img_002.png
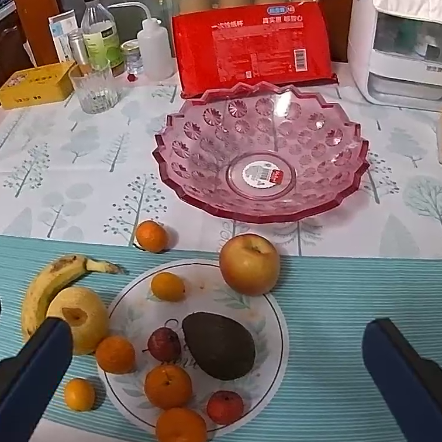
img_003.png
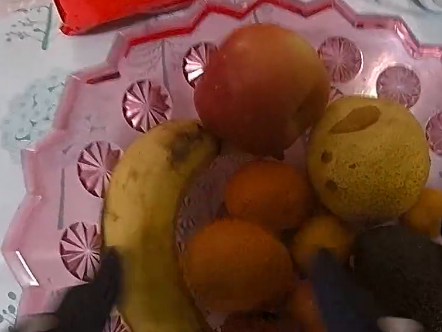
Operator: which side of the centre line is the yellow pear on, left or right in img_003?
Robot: Right.
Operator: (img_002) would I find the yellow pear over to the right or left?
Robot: Left.
